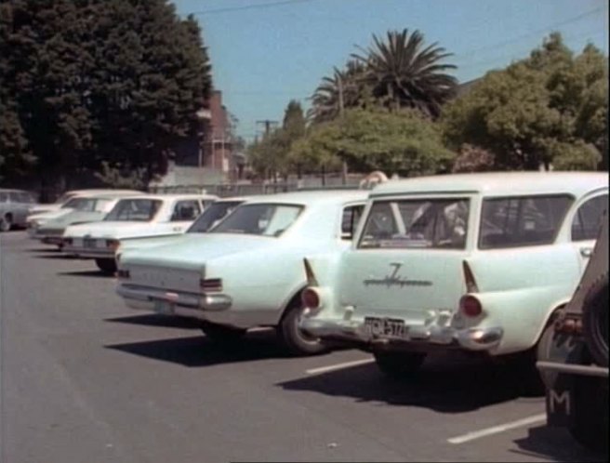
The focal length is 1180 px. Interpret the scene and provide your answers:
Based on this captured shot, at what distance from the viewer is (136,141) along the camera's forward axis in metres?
4.28

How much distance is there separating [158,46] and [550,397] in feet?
7.17

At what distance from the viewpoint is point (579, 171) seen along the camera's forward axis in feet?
9.43

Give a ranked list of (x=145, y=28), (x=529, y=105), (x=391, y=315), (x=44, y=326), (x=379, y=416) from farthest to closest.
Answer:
(x=44, y=326), (x=391, y=315), (x=145, y=28), (x=379, y=416), (x=529, y=105)

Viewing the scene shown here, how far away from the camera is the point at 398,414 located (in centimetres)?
332

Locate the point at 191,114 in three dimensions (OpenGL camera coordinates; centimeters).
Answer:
(-43, 44, -446)

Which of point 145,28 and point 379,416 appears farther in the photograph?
point 145,28

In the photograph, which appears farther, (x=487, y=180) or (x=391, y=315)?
(x=391, y=315)

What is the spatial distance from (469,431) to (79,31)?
232cm

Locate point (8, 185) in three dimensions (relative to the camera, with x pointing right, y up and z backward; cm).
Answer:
(-168, 26, -667)

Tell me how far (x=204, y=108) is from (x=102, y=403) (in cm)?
251

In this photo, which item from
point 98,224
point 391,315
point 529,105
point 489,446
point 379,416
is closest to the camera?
point 489,446

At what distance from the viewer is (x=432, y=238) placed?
503 cm

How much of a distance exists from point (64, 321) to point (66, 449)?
6.56 meters

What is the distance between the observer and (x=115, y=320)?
11477 mm

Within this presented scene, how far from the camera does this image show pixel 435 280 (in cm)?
524

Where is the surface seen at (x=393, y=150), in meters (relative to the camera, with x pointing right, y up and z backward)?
(0.24, 0.22, -3.11)

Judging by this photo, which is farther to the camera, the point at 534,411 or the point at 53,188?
the point at 53,188

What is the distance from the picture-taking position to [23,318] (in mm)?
11500

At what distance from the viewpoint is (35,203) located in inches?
439

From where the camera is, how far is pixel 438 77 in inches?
108

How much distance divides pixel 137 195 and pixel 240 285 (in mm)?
6790

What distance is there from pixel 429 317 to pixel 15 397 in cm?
261
